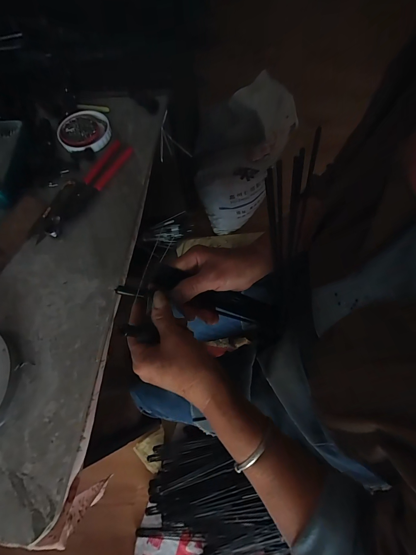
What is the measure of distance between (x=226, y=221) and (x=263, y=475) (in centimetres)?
109.4

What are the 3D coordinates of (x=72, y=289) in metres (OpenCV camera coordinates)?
(-0.188, 0.016, 0.380)

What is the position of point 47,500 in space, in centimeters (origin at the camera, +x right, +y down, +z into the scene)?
(-17.0, 23.6, 29.1)

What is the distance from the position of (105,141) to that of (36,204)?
15.7 cm

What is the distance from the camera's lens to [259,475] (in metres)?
0.241

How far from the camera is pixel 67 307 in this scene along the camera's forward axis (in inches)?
14.61

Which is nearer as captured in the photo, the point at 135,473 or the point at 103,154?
the point at 103,154

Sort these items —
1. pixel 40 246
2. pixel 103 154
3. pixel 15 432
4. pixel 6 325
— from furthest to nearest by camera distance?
1. pixel 103 154
2. pixel 40 246
3. pixel 6 325
4. pixel 15 432

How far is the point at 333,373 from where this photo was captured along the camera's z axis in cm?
25.1

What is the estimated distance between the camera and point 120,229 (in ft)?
1.376

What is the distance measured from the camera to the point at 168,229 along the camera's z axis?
1240 millimetres

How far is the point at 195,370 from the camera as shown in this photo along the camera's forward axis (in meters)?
0.264

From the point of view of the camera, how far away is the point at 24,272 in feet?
1.289

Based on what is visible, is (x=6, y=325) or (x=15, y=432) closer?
(x=15, y=432)

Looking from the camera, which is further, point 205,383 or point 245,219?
point 245,219

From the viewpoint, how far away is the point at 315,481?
0.240 metres

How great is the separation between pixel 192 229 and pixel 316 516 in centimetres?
116.9

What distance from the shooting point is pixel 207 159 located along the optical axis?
40.65 inches

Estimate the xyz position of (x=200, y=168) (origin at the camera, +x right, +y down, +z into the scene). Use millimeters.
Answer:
(-28, -421, 1057)

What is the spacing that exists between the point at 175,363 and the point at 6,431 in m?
0.227

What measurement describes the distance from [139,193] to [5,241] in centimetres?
20.5

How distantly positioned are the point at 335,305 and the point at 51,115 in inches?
23.13

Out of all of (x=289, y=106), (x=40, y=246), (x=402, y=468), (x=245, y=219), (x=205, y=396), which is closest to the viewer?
(x=402, y=468)
